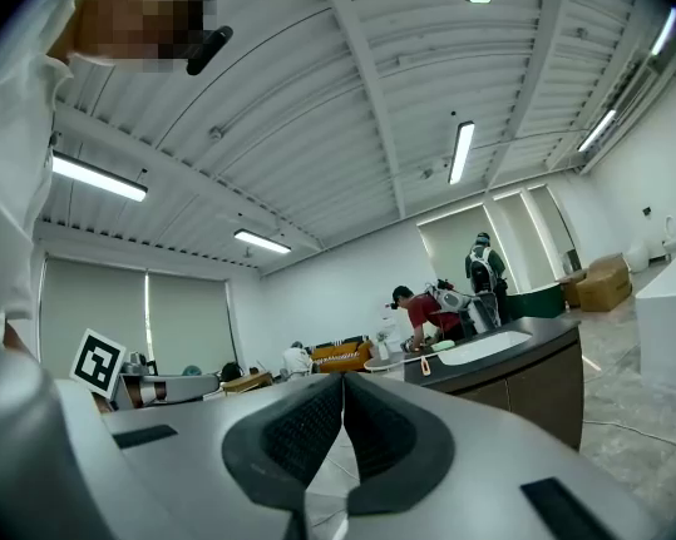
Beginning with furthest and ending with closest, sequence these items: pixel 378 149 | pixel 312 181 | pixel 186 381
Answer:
pixel 312 181 → pixel 378 149 → pixel 186 381

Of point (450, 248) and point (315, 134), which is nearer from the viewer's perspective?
point (315, 134)

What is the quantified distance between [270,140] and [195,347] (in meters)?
3.779

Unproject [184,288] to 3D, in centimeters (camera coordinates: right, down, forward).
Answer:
(-308.4, 35.0, 322.1)

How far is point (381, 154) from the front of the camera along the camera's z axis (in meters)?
2.211

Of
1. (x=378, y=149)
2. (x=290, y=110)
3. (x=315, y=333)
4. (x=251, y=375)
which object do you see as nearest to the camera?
(x=290, y=110)

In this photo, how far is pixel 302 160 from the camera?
2.052 metres

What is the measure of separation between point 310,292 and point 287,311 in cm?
78.1

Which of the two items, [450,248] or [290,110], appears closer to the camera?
[290,110]

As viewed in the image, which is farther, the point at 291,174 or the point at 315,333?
the point at 315,333

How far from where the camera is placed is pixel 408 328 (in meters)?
3.449

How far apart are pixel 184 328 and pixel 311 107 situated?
4072 millimetres

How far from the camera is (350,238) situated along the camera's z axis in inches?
158.61

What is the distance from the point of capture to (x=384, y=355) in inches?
86.58

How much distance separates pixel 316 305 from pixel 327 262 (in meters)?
1.014

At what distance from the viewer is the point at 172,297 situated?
9.691 feet

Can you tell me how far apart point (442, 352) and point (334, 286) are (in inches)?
132.13

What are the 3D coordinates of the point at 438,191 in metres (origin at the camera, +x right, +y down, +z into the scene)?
(1.946, -1.564, 3.295)

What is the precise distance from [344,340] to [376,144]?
357.1 cm

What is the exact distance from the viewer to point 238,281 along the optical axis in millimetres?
4218

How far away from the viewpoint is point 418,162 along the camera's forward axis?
245.2cm

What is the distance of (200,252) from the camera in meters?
3.287

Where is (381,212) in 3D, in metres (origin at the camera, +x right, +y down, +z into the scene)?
(0.884, -1.176, 3.702)
